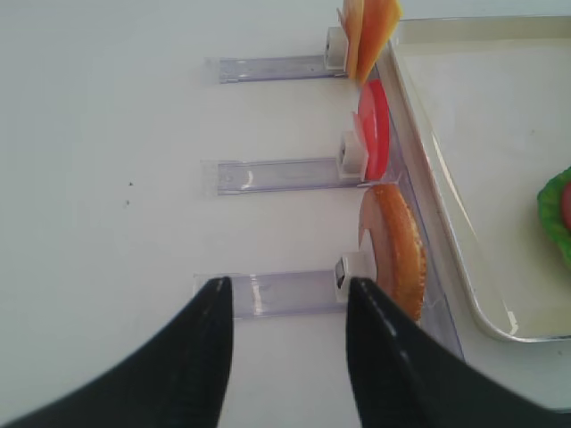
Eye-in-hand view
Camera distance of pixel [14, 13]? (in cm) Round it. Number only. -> 57
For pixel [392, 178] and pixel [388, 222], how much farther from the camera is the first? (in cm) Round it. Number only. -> 14
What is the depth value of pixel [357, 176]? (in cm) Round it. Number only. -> 38
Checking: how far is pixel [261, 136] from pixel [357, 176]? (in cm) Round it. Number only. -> 11
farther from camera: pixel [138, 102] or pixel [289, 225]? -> pixel [138, 102]
